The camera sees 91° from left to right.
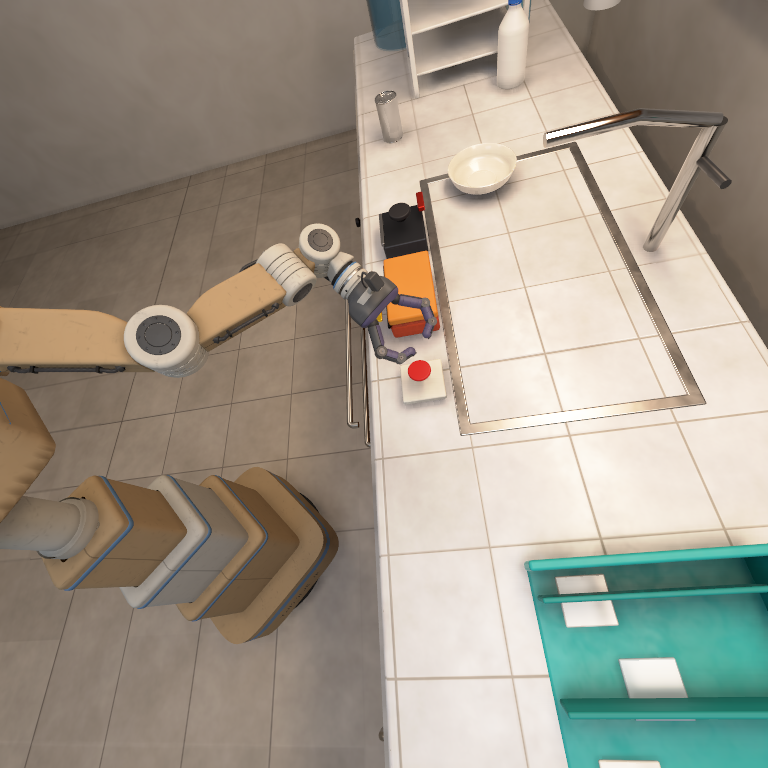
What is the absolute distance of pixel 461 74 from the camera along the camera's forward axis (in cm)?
131.0

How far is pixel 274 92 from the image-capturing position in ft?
8.840

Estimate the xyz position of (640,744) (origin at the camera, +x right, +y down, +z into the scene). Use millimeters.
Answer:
(345, 485, 505)

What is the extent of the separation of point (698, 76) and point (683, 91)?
0.344 feet

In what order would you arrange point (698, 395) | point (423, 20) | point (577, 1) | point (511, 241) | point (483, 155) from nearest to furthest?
point (698, 395) → point (511, 241) → point (483, 155) → point (423, 20) → point (577, 1)

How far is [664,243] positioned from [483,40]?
972mm

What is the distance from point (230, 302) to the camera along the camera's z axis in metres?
0.550

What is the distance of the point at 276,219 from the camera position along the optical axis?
8.740 ft

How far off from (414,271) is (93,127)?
342.8cm

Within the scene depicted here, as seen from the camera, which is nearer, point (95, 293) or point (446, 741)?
point (446, 741)

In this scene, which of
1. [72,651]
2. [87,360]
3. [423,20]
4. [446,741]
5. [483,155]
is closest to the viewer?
[87,360]

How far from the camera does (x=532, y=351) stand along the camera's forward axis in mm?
792

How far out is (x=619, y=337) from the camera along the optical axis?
30.02 inches

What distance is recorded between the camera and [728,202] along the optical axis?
5.243 ft

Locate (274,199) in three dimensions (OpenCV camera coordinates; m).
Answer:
(-0.810, -1.365, 2.774)

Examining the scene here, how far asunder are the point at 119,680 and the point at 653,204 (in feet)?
8.145

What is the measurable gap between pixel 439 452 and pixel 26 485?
27.89 inches

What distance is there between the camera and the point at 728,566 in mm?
565

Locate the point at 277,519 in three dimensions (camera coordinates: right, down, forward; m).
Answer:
(-0.408, 0.519, 1.434)

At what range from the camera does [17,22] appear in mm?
2289

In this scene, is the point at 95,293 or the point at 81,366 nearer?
the point at 81,366

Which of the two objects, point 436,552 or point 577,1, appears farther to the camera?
point 577,1

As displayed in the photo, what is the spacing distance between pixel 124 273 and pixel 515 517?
3.215 meters
